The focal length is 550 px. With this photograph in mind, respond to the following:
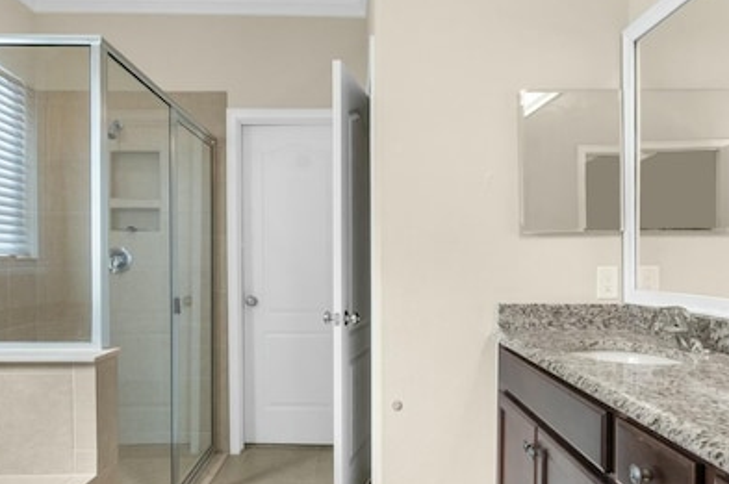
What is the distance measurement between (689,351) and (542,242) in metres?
0.65

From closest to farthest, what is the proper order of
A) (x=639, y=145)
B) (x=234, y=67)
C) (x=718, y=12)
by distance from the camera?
1. (x=718, y=12)
2. (x=639, y=145)
3. (x=234, y=67)

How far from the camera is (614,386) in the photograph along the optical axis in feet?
3.78

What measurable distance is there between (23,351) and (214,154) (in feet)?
5.98

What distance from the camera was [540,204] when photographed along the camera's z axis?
2082 mm

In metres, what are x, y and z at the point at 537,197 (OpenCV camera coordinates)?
(0.65, -0.17, 2.08)

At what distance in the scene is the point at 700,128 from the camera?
5.70ft

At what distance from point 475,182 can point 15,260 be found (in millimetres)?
1786

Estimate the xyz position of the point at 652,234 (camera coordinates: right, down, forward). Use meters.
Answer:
(1.04, -0.03, 1.98)

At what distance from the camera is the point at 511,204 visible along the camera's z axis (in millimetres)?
2099

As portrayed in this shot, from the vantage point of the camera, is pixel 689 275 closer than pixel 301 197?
Yes

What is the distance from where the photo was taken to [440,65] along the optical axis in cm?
210

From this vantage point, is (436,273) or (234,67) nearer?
(436,273)

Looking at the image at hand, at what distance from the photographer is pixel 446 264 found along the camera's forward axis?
2.09 metres

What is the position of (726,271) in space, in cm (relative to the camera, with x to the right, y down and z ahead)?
(106, 9, 161)

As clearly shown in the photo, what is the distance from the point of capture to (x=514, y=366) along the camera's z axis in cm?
184

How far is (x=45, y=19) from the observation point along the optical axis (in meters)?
3.21

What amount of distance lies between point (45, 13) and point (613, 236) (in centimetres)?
330

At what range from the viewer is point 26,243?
205 centimetres

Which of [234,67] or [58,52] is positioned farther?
[234,67]

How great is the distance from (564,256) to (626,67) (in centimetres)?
75

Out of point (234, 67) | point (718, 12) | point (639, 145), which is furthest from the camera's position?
point (234, 67)

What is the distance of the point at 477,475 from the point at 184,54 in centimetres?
278
